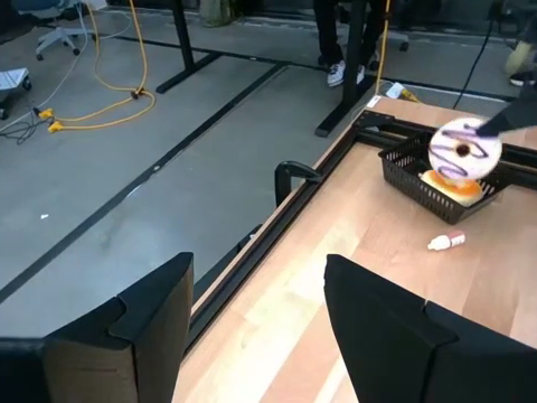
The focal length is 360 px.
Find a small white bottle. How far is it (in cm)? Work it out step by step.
Position in the image: (448, 241)
Endpoints: (427, 247), (464, 235)
Apparent size = √((464 - 427)² + (247 - 235)²) = 39 px
Real size ≈ 5.4 cm
Depth = focal length × real size / apparent size = 360 × 5.4 / 39 = 49.8 cm
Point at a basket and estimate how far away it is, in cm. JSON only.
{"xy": [405, 158], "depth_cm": 59.2}
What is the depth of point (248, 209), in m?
1.799
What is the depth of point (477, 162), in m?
0.478
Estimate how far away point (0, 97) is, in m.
2.929
